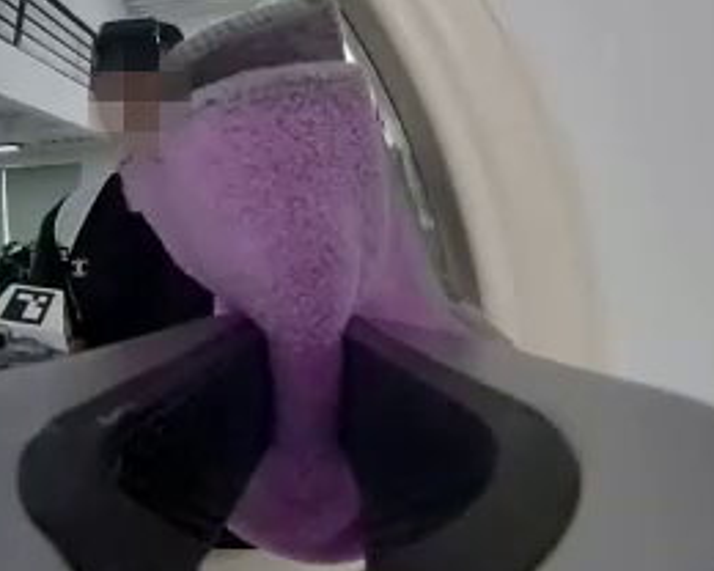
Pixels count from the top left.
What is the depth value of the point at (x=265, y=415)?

117 millimeters.

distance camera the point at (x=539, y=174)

131 millimeters.

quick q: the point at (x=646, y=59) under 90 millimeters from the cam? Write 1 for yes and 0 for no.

0

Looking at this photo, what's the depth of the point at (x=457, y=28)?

119 millimeters.

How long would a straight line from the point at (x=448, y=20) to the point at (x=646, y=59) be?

86 millimeters.

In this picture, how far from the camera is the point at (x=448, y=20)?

118 millimeters.

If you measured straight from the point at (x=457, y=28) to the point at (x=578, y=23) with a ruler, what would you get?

51 millimeters.

